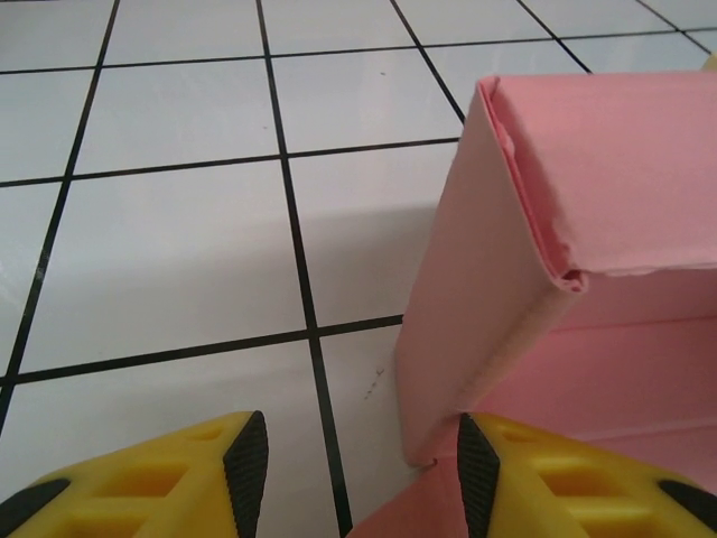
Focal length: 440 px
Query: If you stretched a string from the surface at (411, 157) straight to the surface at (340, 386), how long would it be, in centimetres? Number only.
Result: 12.4
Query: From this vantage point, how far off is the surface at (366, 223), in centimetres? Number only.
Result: 19.2
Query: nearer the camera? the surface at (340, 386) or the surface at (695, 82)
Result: surface at (695, 82)
